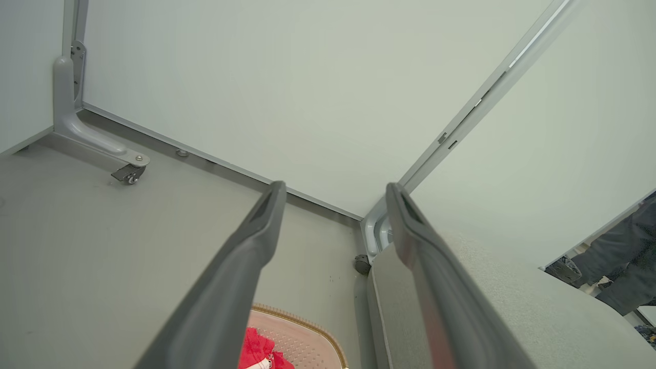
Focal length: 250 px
(1) Which is nearer to the camera, would you say: the spot at pixel (x=99, y=320) or the spot at pixel (x=293, y=14)?
Solution: spot at pixel (x=99, y=320)
(2) distance camera the spot at pixel (x=531, y=255)
In cm, please.
Solution: 117.2
(3) Report the depth value at the spot at pixel (x=117, y=280). In cm, please.
Solution: 48.1
(4) If I'm looking through this camera, how far away is the spot at pixel (x=157, y=266)? In cm, please.
Solution: 53.9
